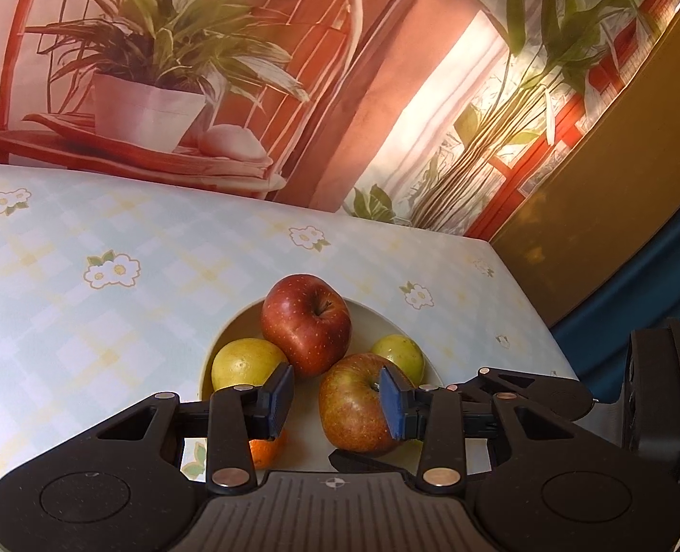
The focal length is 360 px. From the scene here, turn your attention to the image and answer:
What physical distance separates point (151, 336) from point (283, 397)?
14.8 centimetres

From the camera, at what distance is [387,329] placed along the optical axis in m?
0.301

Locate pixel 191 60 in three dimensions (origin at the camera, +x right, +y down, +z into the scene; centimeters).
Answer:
(-15.7, -23.3, 31.0)

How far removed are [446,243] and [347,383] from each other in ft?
1.244

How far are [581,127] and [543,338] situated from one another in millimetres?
422

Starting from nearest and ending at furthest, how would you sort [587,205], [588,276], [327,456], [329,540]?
[329,540], [327,456], [587,205], [588,276]

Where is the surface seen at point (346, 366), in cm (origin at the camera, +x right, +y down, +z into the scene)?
(0.4, 5.4, 21.0)

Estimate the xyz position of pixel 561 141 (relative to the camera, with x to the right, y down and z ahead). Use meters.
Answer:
(0.433, -0.266, 0.570)

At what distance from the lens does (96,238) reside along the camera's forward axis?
0.788ft

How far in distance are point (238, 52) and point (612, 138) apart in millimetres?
700

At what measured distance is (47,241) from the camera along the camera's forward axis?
212 millimetres

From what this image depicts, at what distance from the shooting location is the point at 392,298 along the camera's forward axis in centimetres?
37.0

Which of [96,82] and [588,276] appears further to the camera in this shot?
[588,276]

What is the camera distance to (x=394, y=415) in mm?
110

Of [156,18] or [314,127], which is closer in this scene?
[156,18]

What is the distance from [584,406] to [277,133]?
0.425 m

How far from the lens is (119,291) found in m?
0.225

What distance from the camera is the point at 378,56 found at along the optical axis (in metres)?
0.376

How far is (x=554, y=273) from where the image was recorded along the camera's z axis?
75.3 cm

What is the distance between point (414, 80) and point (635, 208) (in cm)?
59.8

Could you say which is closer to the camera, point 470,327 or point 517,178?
point 470,327

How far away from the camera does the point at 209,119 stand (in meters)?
0.373

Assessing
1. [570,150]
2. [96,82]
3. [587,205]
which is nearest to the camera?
[96,82]
